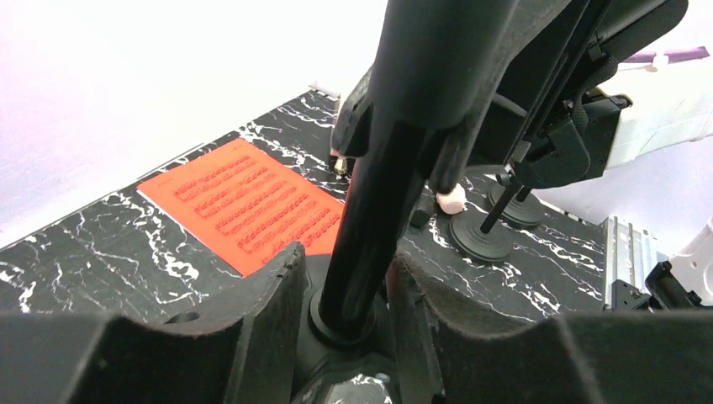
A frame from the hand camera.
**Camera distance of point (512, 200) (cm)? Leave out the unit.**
69.6

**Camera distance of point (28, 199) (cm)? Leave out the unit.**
45.8

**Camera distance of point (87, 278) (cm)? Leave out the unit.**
43.4

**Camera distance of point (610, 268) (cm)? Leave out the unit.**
63.3

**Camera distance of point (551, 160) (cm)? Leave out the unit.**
23.6

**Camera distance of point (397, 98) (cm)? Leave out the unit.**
7.7

